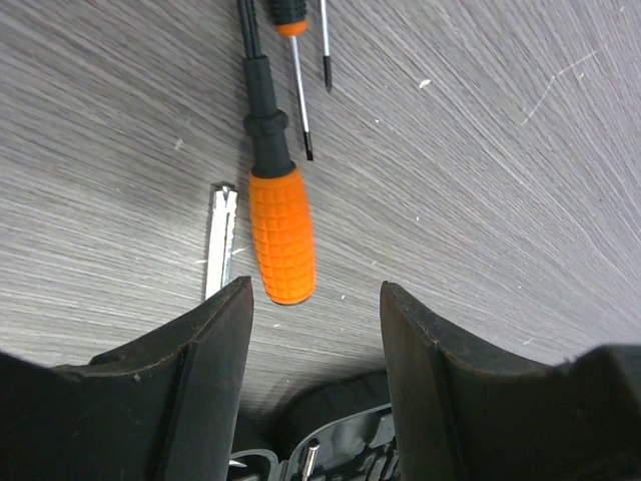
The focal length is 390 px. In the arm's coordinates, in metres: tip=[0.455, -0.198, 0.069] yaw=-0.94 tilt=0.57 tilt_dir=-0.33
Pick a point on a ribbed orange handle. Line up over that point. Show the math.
Ribbed orange handle: at (278, 207)
Spot straight below the gripper: (290, 255)
Offset right in the image ≈ -0.003 m
Offset up in the image ≈ 0.022 m
Image right, in the arm's axes = (cos(yaw), sin(yaw)) = (cos(-0.94), sin(-0.94)) = (0.590, -0.808)
Image up, in the arm's axes = (-sin(yaw), cos(yaw)) = (0.808, 0.590)
Move = offset right × image right + offset up × image up = -0.003 × (0.590, -0.808) + 0.022 × (0.808, 0.590) = (0.016, 0.015) m
New position = tip + move = (0.455, -0.198) + (0.016, 0.015) = (0.471, -0.183) m
Distance to move = √(0.016² + 0.015²) = 0.022 m
Lined up already (within 0.02 m)? 0.022 ≥ 0.02, so no
